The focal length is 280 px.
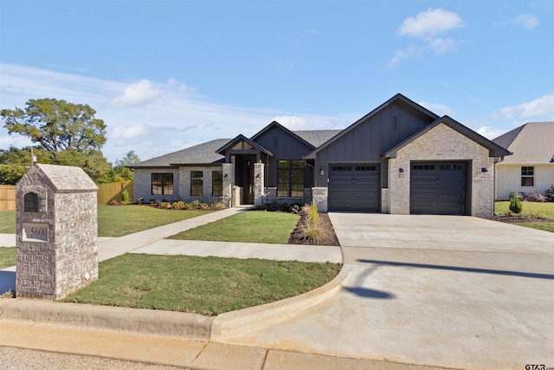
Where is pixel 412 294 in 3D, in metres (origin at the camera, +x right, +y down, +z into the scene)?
(2.06, 1.66, 4.28)

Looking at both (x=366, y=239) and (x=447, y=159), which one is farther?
(x=447, y=159)

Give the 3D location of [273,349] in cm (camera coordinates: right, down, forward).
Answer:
(-3, 172, 294)

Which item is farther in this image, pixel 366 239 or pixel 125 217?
pixel 125 217

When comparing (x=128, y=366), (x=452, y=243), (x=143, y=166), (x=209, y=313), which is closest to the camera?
(x=128, y=366)

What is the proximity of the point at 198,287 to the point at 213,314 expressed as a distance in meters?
0.97

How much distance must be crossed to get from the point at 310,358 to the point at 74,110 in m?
40.0

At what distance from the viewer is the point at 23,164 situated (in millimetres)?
29062

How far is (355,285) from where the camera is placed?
4.61 meters

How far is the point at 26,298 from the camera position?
3.83 m

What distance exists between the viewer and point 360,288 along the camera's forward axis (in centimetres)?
448

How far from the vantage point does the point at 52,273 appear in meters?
3.81

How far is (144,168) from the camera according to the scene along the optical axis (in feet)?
71.7

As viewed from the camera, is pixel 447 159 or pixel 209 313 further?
pixel 447 159

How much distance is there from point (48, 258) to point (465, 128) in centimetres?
1597

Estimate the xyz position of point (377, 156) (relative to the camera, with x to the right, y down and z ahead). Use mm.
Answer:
(5389, -1527, 15047)

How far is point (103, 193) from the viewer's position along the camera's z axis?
22766 mm

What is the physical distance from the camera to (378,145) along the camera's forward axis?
1507cm

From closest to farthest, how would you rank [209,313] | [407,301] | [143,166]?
[209,313], [407,301], [143,166]

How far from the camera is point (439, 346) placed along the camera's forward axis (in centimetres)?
296

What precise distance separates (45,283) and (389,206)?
45.6ft

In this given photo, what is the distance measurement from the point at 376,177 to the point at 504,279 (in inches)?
420

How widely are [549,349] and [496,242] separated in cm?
596
